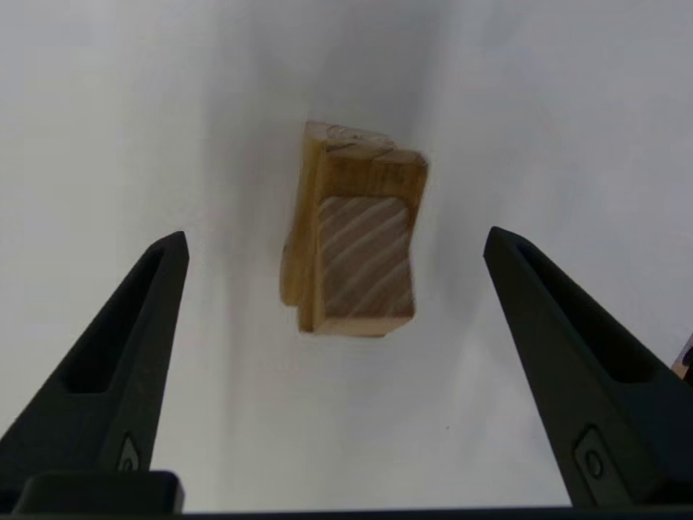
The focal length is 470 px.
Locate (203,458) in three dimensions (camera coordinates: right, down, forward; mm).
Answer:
(-75, 104, 236)

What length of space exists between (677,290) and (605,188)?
0.069 metres

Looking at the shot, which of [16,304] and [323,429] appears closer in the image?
[16,304]

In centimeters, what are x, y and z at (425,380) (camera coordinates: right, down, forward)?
(3.8, 5.9, 22.9)

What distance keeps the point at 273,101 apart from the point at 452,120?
0.208ft

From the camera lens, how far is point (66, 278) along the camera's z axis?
17.8cm

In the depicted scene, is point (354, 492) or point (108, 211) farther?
point (354, 492)

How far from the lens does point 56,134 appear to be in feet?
0.501

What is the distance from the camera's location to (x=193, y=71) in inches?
5.90

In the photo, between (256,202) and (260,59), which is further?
(256,202)

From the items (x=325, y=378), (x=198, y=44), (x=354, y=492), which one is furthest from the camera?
(x=354, y=492)

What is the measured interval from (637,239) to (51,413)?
0.217 meters

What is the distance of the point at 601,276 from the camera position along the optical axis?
0.211 metres

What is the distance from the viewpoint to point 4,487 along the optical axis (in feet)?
0.188

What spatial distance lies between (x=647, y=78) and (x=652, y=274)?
86 mm

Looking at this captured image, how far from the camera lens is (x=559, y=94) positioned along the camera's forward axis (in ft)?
0.559

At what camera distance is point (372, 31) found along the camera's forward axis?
5.99 inches

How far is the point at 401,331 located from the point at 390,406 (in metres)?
0.047

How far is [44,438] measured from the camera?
6.5 cm

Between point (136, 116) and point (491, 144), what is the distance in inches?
4.97

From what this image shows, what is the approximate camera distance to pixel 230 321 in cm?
19.8

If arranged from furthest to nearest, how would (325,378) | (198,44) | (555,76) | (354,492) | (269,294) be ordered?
(354,492), (325,378), (269,294), (555,76), (198,44)

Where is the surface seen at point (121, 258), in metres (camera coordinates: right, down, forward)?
(-0.089, -0.001, 0.177)
